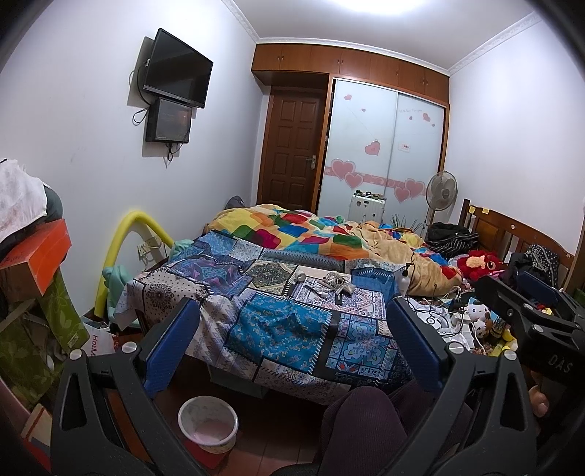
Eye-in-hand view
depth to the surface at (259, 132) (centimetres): 307.8
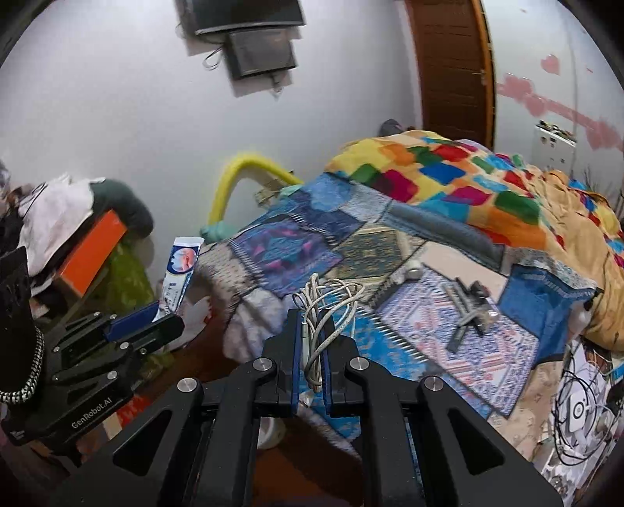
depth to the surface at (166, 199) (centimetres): 101.9
